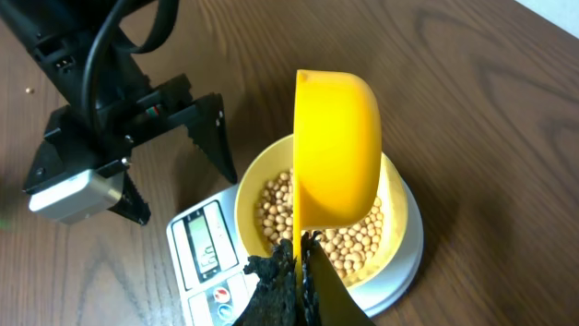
1. Relative to the camera, is the spot at pixel [49, 277] farther off than the spot at pixel [500, 215]? Return a boolean.
true
2. In terms of distance to the camera, which is greater: the spot at pixel [461, 70] or the spot at pixel [189, 11]?
the spot at pixel [189, 11]
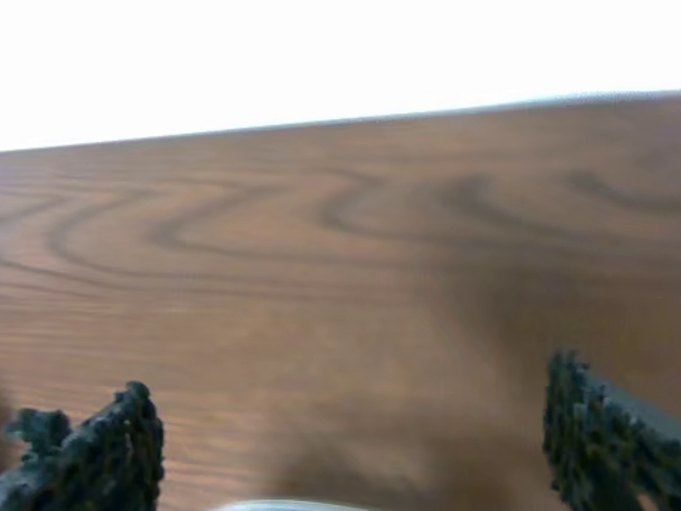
3. Relative to the camera, is the spot at pixel [582, 400] farther off than the spot at pixel [312, 260]? Return a boolean.
false
4. In terms of distance to the camera, which is greater: the spot at pixel [332, 247] or the spot at pixel [673, 320]?
the spot at pixel [332, 247]
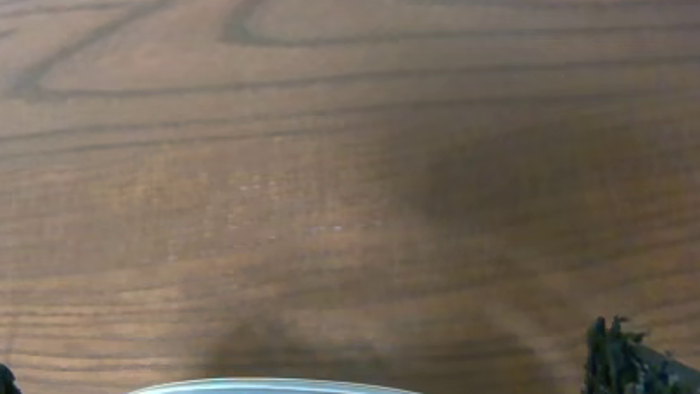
5. Relative to the camera, is the spot at pixel [346, 363] farther off than the spot at pixel [396, 54]? Return a boolean.
false
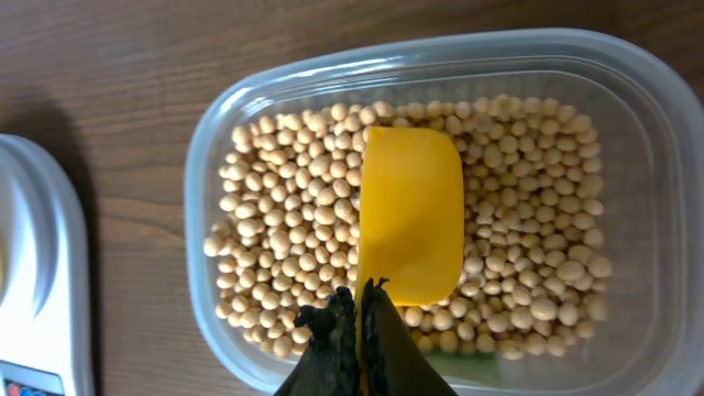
6. Relative to the camera, is the spot at pixel [487, 217] farther off than the spot at pixel [42, 271]? Return a boolean.
false
